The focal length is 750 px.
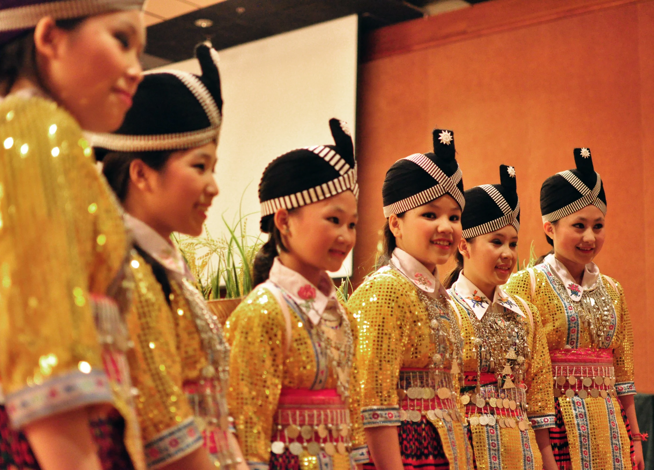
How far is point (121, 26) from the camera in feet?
3.61

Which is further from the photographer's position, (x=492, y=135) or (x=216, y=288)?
(x=492, y=135)

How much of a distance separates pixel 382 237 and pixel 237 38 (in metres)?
5.62

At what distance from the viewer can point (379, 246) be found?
2738 millimetres

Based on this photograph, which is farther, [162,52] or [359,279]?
[162,52]

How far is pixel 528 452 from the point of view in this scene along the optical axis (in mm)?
2768

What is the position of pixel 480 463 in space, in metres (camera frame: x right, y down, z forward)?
(0.54, 0.81, 2.64)

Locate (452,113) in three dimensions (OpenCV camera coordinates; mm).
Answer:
(1136, -1094, 6738)

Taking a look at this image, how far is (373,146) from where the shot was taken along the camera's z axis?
722 centimetres

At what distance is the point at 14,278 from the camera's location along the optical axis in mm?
847

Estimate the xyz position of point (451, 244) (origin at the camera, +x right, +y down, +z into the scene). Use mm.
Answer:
(425, 32, 2555)

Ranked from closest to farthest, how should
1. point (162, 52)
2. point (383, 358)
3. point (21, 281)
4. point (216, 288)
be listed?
point (21, 281), point (383, 358), point (216, 288), point (162, 52)

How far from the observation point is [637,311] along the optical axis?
219 inches

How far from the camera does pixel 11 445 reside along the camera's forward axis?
3.25 feet

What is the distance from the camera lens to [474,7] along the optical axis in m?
6.50

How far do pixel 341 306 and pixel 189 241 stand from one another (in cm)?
117

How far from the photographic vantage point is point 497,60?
6438 mm

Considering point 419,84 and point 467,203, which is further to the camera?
point 419,84

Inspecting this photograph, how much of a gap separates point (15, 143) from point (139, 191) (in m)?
0.62

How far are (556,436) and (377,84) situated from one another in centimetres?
471

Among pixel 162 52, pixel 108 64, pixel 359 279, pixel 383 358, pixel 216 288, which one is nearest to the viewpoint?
pixel 108 64

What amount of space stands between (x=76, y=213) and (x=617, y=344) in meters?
3.03

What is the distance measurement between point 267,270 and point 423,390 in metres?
0.66
